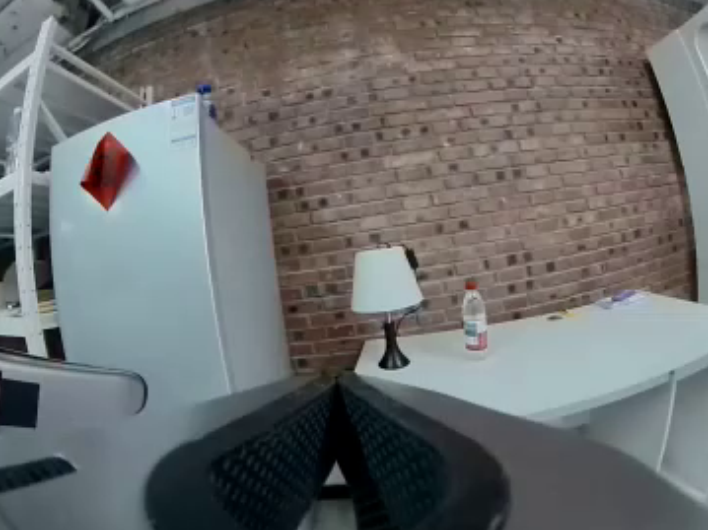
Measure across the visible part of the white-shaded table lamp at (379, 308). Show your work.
Physical size ≈ 15.9 cm
Endpoints: (352, 308), (409, 308)
Size in pixels = 409 - 352 = 57 px
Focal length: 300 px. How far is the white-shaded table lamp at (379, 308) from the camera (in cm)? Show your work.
Depth = focal length * physical size / size in pixels = 300 * 15.9 / 57 = 83.7 cm
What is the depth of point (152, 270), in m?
0.611
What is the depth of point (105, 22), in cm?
121.7
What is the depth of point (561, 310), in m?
1.069
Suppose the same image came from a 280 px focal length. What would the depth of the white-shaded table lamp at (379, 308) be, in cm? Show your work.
Depth = focal length * physical size / size in pixels = 280 * 15.9 / 57 = 78.1 cm
